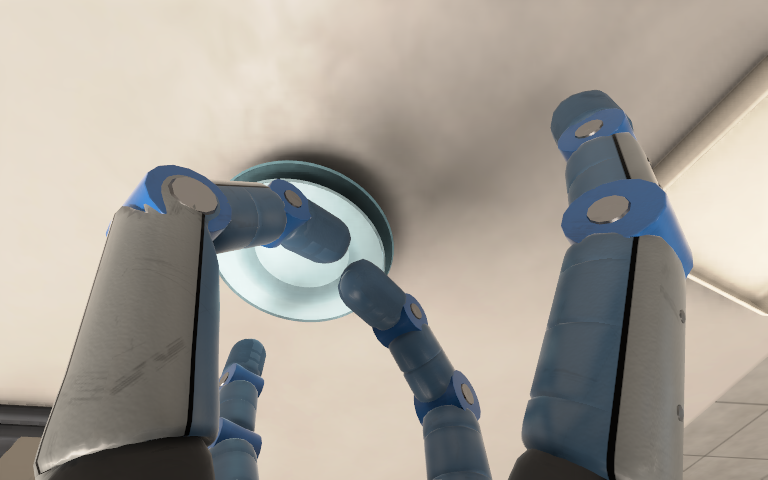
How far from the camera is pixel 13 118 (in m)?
0.170

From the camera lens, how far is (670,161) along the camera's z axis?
0.168m

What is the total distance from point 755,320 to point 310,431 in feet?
1.366

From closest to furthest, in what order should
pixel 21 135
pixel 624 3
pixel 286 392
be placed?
pixel 624 3 < pixel 21 135 < pixel 286 392

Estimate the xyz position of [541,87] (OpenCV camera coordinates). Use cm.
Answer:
(7.9, -7.7, 15.7)

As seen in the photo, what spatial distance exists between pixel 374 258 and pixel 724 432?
285.9cm

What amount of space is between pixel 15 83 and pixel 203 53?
103 mm

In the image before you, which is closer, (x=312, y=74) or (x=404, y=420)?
(x=312, y=74)

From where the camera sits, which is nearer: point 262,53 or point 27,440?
point 262,53

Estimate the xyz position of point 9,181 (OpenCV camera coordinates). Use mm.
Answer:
(-229, -36, 190)

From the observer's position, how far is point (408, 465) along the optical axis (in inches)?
15.41

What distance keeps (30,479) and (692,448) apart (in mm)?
3022

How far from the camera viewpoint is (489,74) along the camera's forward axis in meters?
0.154

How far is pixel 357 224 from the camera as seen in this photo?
0.166 metres

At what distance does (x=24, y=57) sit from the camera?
15.4cm

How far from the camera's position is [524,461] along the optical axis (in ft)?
0.144

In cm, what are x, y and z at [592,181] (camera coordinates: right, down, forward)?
(4.6, -1.3, 6.8)

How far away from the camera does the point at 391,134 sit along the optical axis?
171 millimetres

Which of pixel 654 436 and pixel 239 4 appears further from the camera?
pixel 239 4

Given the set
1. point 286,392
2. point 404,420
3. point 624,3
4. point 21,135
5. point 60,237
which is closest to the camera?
point 624,3

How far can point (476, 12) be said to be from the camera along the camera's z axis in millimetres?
141

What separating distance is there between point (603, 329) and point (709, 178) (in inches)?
8.16

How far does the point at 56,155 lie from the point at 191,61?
0.349ft
